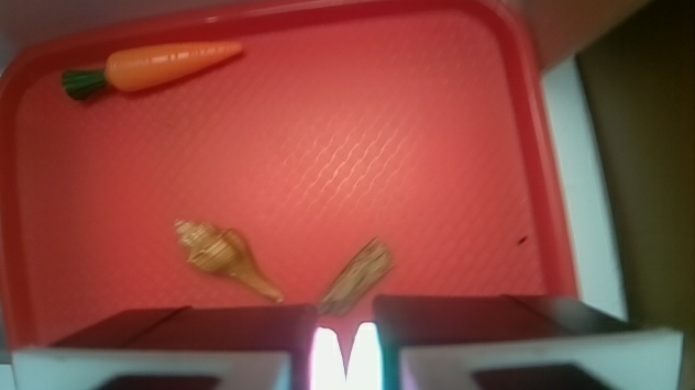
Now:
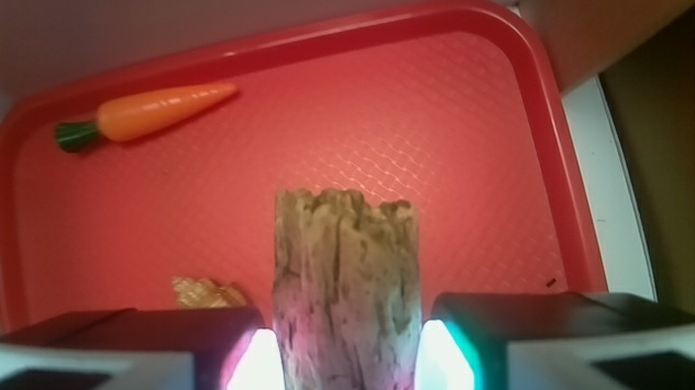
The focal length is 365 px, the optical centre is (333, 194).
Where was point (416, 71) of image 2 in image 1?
[411, 43]
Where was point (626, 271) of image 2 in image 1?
[590, 234]
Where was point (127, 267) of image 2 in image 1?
[128, 213]
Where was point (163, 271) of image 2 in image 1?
[164, 218]
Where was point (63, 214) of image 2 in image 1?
[65, 160]
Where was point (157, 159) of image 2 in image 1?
[162, 111]
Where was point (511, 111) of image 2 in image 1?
[495, 85]
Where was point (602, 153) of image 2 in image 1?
[574, 129]
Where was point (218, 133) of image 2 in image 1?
[222, 89]
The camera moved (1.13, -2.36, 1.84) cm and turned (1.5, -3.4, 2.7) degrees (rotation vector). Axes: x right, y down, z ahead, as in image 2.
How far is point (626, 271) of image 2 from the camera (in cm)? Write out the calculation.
Same point in image 1: (590, 234)
Lens distortion: too large to triangulate
Depth by eye ≈ 23.5 cm
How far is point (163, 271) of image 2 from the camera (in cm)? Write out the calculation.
Same point in image 1: (164, 218)
Lens distortion: small
With the camera's turn undone = (164, 218) rotated by (-1.5, 3.4, -2.7) degrees = (191, 234)
Parallax in y = 234 - 271 = -37 px
Pixels from centre = 234 - 194 = 40 px
Depth = (focal length × move down - pixels from centre × move ahead) / parallax = (365 × (-2.36) - 40 × 1.84) / (-37) = (-861.4 - 73.6) / (-37) = -935 / (-37) = 25.3 cm
